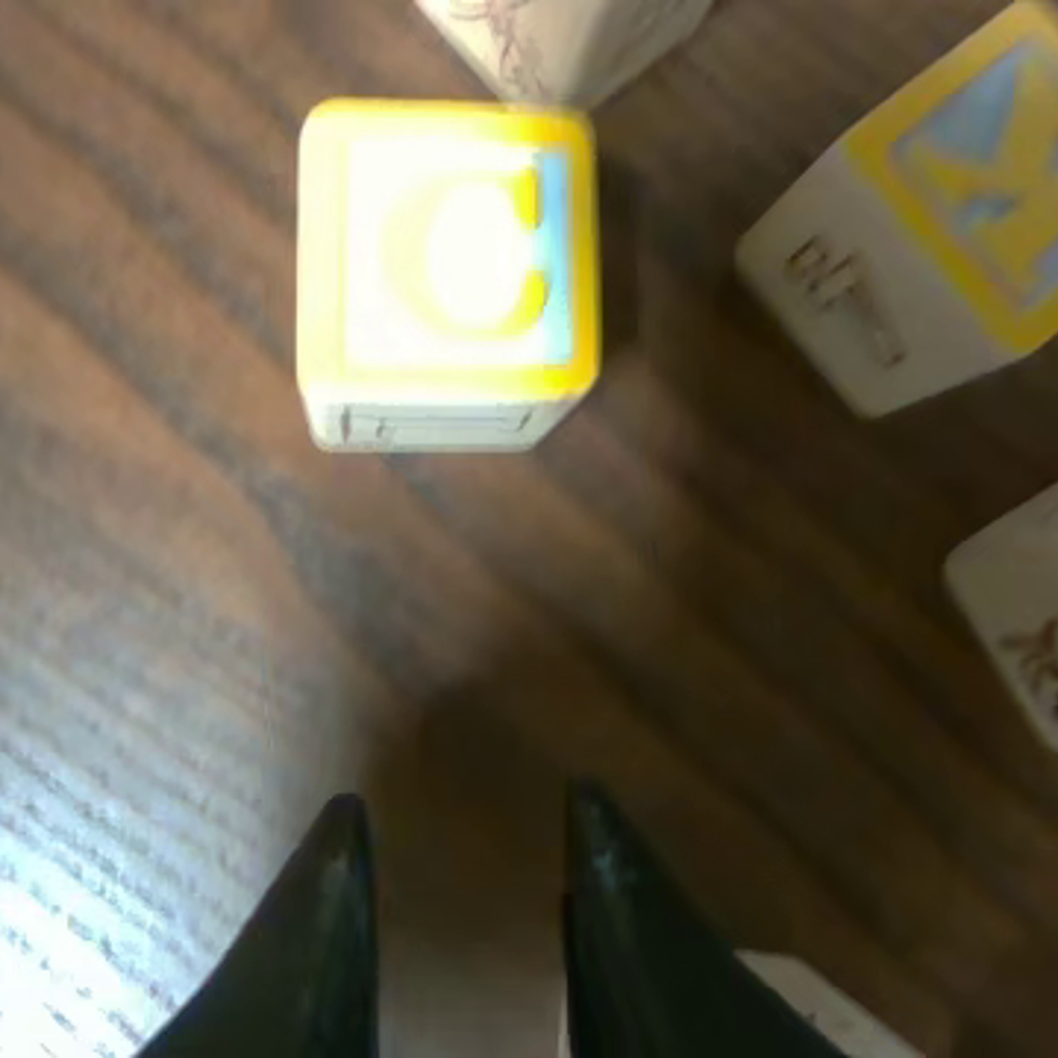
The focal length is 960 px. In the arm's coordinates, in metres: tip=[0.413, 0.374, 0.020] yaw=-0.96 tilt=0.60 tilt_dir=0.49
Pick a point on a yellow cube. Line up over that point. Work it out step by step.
Yellow cube: at (445, 186)
Spot straight below the gripper: (423, 839)
Offset right in the image ≈ 0.000 m
Offset up in the image ≈ 0.067 m
Image right, in the arm's axes = (cos(yaw), sin(yaw)) = (cos(-0.96), sin(-0.96)) = (0.574, -0.819)
Image up, in the arm's axes = (-sin(yaw), cos(yaw)) = (0.819, 0.574)
Move = offset right × image right + offset up × image up = 0.000 × (0.574, -0.819) + 0.067 × (0.819, 0.574) = (0.055, 0.038) m
New position = tip + move = (0.413, 0.374) + (0.055, 0.038) = (0.468, 0.412) m
Distance to move = √(0.055² + 0.038²) = 0.067 m
Already lined up (within 0.02 m)? 0.067 ≥ 0.02, so no
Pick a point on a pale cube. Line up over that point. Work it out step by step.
Pale cube: at (1009, 186)
Spot straight below the gripper: (423, 839)
Offset right in the image ≈ 0.059 m
Offset up in the image ≈ 0.071 m
Image right, in the arm's axes = (cos(yaw), sin(yaw)) = (cos(-0.96), sin(-0.96)) = (0.574, -0.819)
Image up, in the arm's axes = (-sin(yaw), cos(yaw)) = (0.819, 0.574)
Move = offset right × image right + offset up × image up = 0.059 × (0.574, -0.819) + 0.071 × (0.819, 0.574) = (0.092, -0.008) m
New position = tip + move = (0.413, 0.374) + (0.092, -0.008) = (0.505, 0.366) m
Distance to move = √(0.092² + (-0.008)²) = 0.092 m
Already lined up (within 0.02 m)? 0.092 ≥ 0.02, so no
